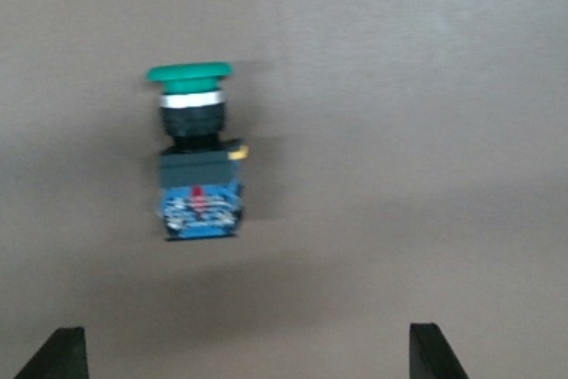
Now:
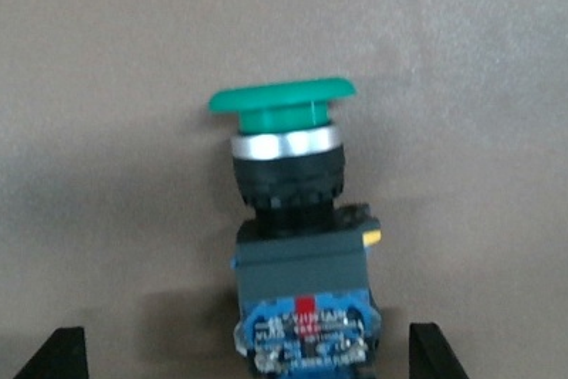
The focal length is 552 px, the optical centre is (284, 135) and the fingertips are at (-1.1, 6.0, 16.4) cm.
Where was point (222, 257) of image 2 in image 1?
[155, 168]
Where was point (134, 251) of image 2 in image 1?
[101, 162]
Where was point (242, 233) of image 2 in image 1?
[164, 151]
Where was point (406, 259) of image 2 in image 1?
[268, 173]
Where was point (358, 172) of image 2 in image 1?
[237, 119]
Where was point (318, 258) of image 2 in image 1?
[205, 165]
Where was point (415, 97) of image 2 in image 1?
[276, 74]
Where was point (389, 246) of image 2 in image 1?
[257, 165]
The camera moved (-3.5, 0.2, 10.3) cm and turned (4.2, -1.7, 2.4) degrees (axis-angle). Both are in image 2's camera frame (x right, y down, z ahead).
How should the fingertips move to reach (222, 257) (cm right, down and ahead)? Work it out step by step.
Match in image 1: (155, 168)
Lens distortion: small
Corrected for the turn = (155, 168) rotated by (-4.2, 1.7, -2.4) degrees = (174, 214)
Parallax in x = 174 - 222 = -48 px
Pixels from centre = 174 - 284 = -110 px
Depth = (focal length * move right - pixels from centre * move ahead) / parallax = (552 * (-3.5) - (-110) * 10.3) / (-48) = (-1932 - (-1133)) / (-48) = -799 / (-48) = 16.6 cm
Right of the camera = (x - centre x) * depth / focal length = (222 - 284) * 16.6 / 552 = -1.9 cm
Down from the camera = (y - centre y) * depth / focal length = (257 - 135) * 16.6 / 552 = 3.7 cm
From the fingertips = (right, down, depth) - fingertips = (-1.9, 3.7, 16.6) - (-1.1, 6.0, 16.4) = (-0.8, -2.3, 0.2) cm
Between the fingers? no
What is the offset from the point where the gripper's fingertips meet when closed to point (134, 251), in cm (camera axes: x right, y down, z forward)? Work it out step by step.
Match in image 1: (101, 162)
Lens distortion: small
Corrected for the turn = (101, 162) rotated by (-4.2, 1.7, -2.4) degrees = (120, 210)
Parallax in y = 210 - 251 = -41 px
Pixels from centre = 210 - 135 = 75 px
Depth = (focal length * move down - pixels from centre * move ahead) / parallax = (552 * 0.2 - 75 * 10.3) / (-41) = (110.4 - 772.5) / (-41) = -662.1 / (-41) = 16.1 cm
Right of the camera = (x - centre x) * depth / focal length = (134 - 284) * 16.1 / 552 = -4.4 cm
Down from the camera = (y - centre y) * depth / focal length = (251 - 135) * 16.1 / 552 = 3.4 cm
From the fingertips = (right, down, depth) - fingertips = (-4.4, 3.4, 16.1) - (-1.1, 6.0, 16.4) = (-3.3, -2.6, -0.3) cm
Between the fingers? no
